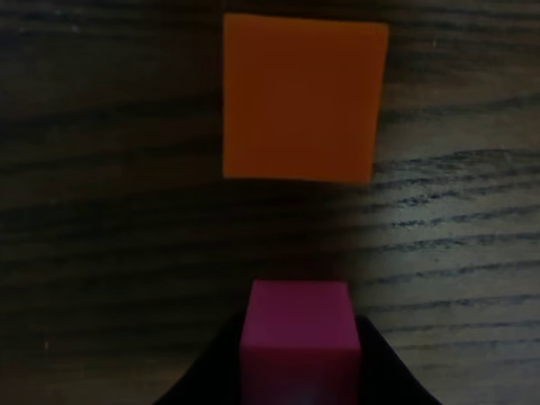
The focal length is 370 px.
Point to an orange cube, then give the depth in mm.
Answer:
(303,96), 56 mm

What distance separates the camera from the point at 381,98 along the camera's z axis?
0.083 m

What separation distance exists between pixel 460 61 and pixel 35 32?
3.70 inches

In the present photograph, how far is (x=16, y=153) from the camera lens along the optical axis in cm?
9.1

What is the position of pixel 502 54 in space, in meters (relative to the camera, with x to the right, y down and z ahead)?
(0.053, -0.034, 0.079)

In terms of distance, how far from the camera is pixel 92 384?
0.369 ft

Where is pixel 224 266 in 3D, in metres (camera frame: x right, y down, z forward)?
(-0.012, 0.017, 0.098)

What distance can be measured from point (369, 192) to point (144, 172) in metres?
0.056

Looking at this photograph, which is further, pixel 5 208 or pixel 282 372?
pixel 5 208

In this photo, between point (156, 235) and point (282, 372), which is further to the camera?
point (156, 235)

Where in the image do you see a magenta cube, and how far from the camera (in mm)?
(299,331), 78 mm

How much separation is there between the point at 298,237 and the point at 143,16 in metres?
0.062

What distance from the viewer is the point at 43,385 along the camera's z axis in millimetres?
113

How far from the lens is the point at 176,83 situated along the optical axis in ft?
0.276

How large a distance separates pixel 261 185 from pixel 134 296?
0.048 meters

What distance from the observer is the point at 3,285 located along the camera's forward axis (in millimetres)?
102

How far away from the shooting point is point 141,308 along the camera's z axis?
10.4 cm

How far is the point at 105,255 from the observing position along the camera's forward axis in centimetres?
9.9
